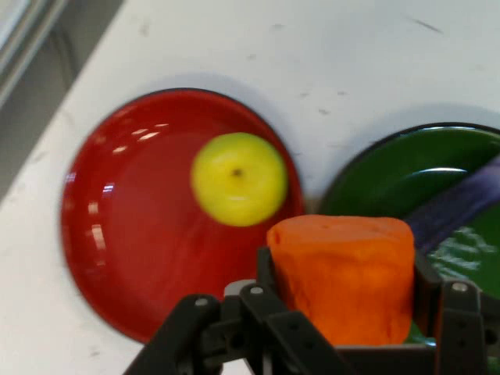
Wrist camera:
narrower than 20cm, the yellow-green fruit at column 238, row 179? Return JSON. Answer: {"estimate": true}
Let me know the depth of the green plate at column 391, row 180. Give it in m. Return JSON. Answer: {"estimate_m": 0.424}
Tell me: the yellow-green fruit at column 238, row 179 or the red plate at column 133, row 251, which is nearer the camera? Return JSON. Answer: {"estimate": "yellow-green fruit"}
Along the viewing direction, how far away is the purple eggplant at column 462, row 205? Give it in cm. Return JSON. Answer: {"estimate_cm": 37.1}
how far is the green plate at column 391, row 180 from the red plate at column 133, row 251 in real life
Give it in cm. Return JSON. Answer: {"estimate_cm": 25.7}
